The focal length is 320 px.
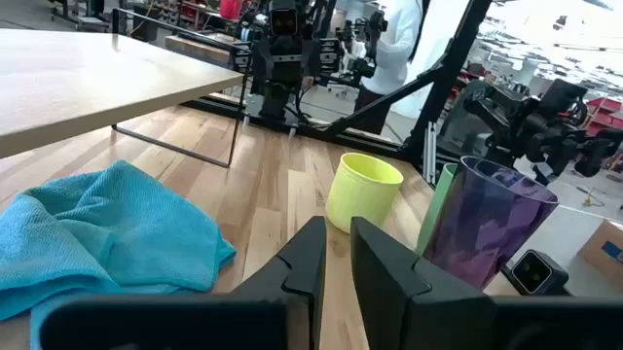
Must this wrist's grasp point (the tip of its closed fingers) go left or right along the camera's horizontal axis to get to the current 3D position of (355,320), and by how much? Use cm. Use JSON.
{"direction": "right", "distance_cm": 3.0}

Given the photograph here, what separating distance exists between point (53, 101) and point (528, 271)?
529 millimetres

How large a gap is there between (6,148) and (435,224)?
1.184 feet

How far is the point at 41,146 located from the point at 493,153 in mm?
911

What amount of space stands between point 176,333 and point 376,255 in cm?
5.1

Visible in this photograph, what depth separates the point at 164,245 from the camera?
0.931 ft

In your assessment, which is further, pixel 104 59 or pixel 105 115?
pixel 104 59

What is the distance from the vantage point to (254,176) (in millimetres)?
507

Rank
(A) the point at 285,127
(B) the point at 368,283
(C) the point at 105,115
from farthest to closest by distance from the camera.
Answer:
(A) the point at 285,127, (C) the point at 105,115, (B) the point at 368,283

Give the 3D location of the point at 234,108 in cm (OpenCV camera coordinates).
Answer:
(-19.0, -16.5, 75.0)

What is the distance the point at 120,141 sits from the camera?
1.584 ft

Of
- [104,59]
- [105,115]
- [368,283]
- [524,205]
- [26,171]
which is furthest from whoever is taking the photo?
[26,171]

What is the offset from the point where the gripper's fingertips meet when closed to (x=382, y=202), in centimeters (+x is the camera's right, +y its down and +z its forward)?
(7.7, 1.3, 29.4)

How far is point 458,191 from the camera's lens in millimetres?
311

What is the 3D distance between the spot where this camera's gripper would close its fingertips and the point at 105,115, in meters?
0.185

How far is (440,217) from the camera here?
0.342 metres

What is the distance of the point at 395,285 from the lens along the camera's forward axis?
0.214 ft

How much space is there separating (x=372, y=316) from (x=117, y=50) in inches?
16.62

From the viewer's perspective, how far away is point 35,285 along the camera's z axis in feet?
0.703

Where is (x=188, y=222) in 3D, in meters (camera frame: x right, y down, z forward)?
(-0.123, 0.044, 0.309)

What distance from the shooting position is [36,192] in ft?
0.956

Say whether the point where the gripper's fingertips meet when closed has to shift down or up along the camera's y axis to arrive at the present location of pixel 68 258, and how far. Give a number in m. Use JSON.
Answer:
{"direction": "down", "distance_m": 0.038}

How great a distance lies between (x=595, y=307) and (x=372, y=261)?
0.158 ft

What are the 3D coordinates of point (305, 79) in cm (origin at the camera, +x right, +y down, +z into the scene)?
(-1.6, -17.7, 56.5)

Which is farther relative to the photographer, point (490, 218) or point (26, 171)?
point (26, 171)

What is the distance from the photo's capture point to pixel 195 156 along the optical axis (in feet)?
1.671

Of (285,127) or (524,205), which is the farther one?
(285,127)
